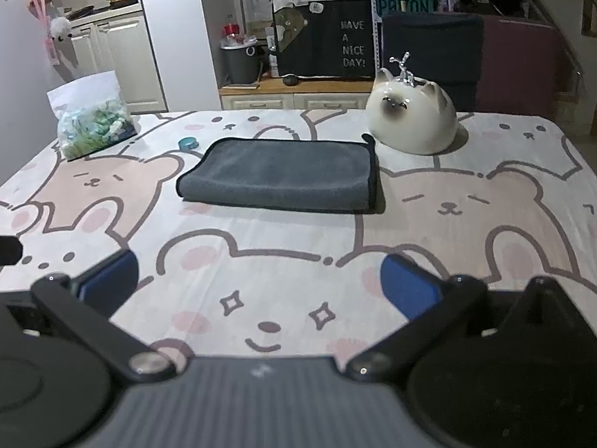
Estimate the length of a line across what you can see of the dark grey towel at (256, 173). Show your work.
Physical size ≈ 30.3 cm
Endpoints: (185, 173), (377, 173)
Size in pixels = 377 - 185 = 192 px
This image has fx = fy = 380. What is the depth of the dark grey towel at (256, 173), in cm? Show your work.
Depth = focal length × physical size / size in pixels = 380 × 30.3 / 192 = 60.0 cm
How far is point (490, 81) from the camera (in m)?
1.691
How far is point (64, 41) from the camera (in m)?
1.225
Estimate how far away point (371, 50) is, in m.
2.146
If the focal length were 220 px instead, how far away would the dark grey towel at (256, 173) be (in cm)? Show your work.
Depth = focal length × physical size / size in pixels = 220 × 30.3 / 192 = 34.7 cm
